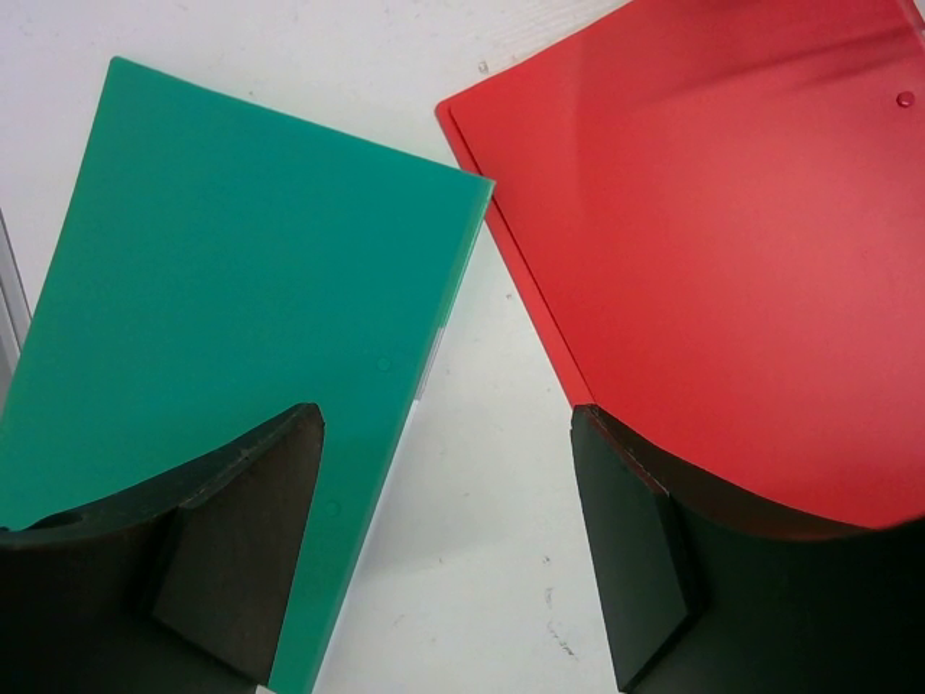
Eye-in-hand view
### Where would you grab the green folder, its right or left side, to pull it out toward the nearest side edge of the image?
left

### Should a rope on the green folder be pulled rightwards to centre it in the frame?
yes

